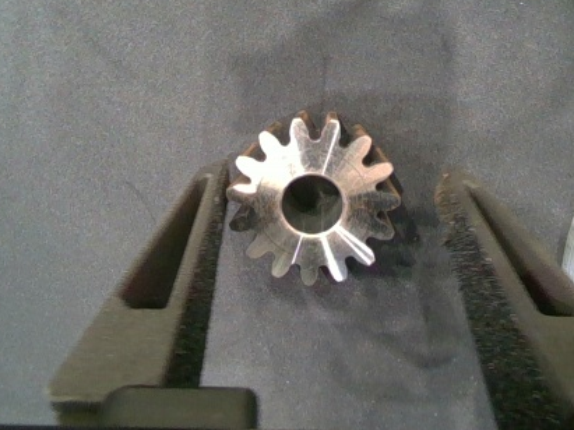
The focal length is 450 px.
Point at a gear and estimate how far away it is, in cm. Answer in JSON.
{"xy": [324, 224], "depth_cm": 11.5}
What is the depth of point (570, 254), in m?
0.130
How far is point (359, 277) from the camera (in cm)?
13.9
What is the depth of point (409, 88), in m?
0.125
